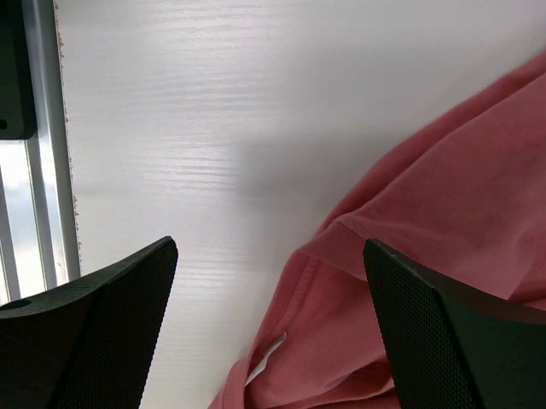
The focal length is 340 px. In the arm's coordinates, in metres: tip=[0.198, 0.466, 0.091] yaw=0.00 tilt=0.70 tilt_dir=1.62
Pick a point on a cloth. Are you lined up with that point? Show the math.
Cloth: at (454, 198)
Going straight down, the gripper lands at: (274, 212)
Error right in the picture ~ 0.094 m
Error up in the picture ~ 0.019 m
Picture right, in the arm's axes = (cos(yaw), sin(yaw)) = (cos(0.00), sin(0.00)) = (1.000, 0.000)
Picture up, in the arm's axes = (-sin(yaw), cos(yaw)) = (0.000, 1.000)
Move = error right * picture right + error up * picture up = 0.094 * (1.000, 0.000) + 0.019 * (0.000, 1.000) = (0.094, 0.019) m
Target = tip + move = (0.198, 0.466) + (0.094, 0.019) = (0.292, 0.485) m
Distance to move = sqrt(0.094**2 + 0.019**2) = 0.096 m
Lined up (within 0.02 m)? 0.096 >= 0.02, so no
